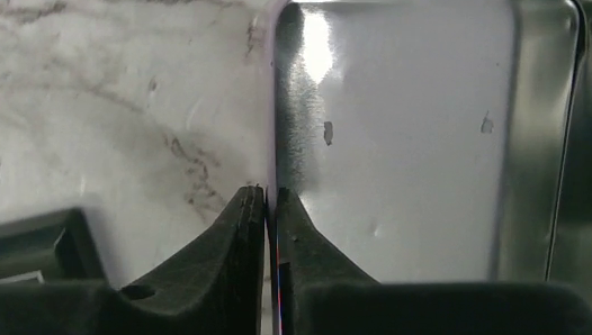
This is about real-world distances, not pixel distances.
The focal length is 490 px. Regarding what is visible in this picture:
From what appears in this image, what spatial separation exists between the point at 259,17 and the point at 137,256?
0.098 m

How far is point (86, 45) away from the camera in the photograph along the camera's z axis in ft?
0.520

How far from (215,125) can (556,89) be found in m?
0.124

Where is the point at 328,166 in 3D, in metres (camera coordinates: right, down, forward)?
(0.012, 0.000, 0.179)

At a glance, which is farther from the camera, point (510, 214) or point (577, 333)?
point (510, 214)

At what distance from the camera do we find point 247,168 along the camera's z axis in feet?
0.582

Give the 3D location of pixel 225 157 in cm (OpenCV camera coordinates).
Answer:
(-2.5, -0.4, 17.5)

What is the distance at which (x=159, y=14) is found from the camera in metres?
0.158

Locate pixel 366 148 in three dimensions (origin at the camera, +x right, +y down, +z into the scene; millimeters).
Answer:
(25, -7, 178)

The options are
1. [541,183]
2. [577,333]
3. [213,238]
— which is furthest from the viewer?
[541,183]

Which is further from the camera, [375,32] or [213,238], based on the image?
[375,32]

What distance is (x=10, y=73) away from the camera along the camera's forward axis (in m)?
0.159

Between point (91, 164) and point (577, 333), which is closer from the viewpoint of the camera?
point (577, 333)

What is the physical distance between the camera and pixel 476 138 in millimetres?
180

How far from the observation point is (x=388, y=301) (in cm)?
3.4

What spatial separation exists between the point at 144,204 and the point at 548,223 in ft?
0.507

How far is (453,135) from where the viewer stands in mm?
179

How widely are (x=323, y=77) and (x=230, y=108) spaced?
0.113 ft

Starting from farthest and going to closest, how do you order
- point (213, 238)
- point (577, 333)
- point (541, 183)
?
point (541, 183) > point (213, 238) > point (577, 333)

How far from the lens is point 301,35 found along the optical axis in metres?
0.165

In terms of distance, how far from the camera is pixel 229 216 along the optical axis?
0.375 feet

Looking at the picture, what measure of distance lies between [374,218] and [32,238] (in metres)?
0.120
